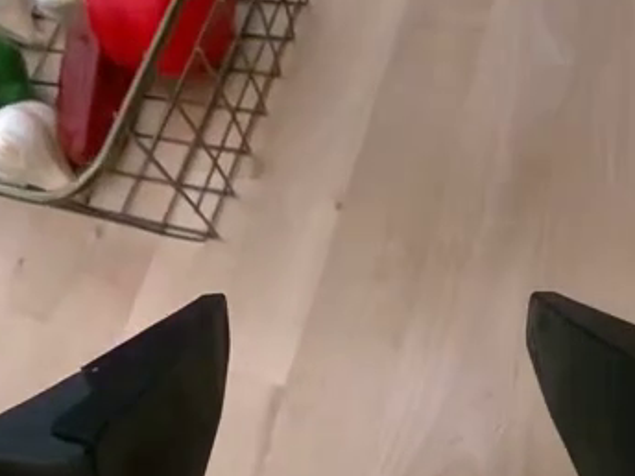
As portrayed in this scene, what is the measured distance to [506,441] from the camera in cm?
24.3

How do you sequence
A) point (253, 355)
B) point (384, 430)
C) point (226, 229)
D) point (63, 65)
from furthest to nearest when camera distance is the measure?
1. point (63, 65)
2. point (226, 229)
3. point (253, 355)
4. point (384, 430)

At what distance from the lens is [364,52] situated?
0.331m

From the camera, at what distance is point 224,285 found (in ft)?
0.993

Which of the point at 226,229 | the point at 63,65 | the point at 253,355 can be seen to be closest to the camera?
the point at 253,355

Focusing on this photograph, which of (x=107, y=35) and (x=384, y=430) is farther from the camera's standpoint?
(x=107, y=35)

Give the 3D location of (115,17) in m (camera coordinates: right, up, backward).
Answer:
(-0.105, 0.115, -0.308)

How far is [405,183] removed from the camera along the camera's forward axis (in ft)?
0.972

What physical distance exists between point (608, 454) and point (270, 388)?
0.683ft

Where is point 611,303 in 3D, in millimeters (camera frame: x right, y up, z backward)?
(124, -28, -251)

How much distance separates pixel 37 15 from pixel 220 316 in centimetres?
39.4

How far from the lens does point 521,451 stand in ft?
0.788

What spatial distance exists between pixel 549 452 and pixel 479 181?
0.405 feet

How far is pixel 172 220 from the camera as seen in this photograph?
325mm

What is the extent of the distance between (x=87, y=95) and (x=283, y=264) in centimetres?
15.0

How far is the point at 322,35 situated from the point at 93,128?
140 mm

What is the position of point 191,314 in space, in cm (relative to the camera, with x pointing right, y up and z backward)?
(-2.0, -1.2, -9.6)

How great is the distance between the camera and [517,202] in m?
0.278

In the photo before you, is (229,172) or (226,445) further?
(229,172)

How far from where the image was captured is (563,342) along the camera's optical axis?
0.305ft

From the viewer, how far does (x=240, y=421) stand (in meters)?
0.276

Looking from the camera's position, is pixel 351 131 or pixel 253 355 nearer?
pixel 253 355

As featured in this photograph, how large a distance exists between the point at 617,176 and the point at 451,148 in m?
0.077
